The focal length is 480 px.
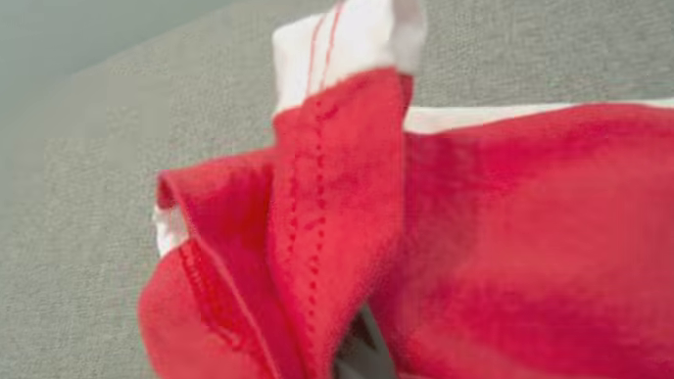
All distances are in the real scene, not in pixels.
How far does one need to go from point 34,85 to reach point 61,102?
1.679ft

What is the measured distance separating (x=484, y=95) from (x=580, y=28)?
46 mm

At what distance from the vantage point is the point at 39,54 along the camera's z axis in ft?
2.365

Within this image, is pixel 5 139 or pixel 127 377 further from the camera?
pixel 5 139

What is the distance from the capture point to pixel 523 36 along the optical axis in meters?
0.216

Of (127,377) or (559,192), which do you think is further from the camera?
(127,377)

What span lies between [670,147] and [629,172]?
0.045ft

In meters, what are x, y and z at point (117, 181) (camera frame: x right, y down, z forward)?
(-0.129, -0.005, 0.273)

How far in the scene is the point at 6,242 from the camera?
29.0cm

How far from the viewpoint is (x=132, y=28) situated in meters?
0.685

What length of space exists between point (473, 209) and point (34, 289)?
9.65 inches

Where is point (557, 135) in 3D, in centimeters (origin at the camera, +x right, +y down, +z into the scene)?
(6.3, -1.5, 14.7)

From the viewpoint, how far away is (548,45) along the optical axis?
0.208 meters

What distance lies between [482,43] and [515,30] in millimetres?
14

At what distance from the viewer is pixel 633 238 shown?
0.127 m

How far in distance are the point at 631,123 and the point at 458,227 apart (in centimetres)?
5.6

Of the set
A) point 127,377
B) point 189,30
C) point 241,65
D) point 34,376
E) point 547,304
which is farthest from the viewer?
point 189,30

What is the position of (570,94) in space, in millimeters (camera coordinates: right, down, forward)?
(87, -35, 192)

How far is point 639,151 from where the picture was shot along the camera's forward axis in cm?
14.0

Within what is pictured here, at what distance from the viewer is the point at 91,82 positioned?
36.2cm

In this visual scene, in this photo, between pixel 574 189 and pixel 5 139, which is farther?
pixel 5 139

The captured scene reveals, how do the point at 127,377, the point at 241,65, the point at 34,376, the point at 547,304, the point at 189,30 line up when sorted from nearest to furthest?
the point at 547,304, the point at 127,377, the point at 34,376, the point at 241,65, the point at 189,30

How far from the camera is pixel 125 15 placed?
66.6 centimetres
